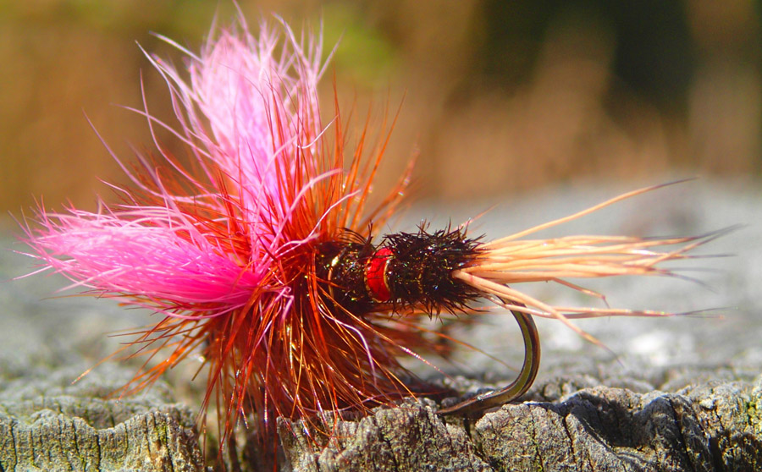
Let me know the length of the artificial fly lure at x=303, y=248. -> roughly 20 mm
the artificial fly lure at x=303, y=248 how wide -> roughly 13 mm
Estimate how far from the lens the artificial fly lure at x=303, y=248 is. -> roughly 22 mm
